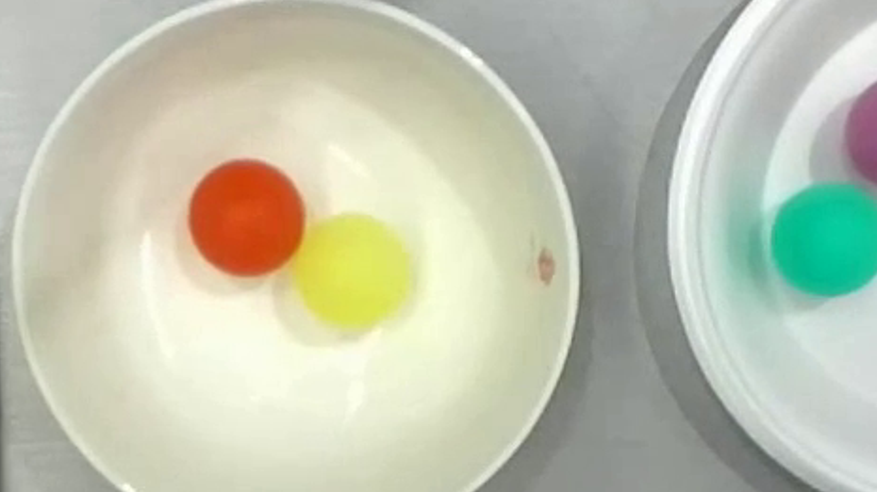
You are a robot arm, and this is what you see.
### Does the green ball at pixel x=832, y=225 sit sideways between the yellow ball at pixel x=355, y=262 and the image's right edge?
yes

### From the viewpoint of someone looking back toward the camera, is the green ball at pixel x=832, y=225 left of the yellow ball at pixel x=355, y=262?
yes

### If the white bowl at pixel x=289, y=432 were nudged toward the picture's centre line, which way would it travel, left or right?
right

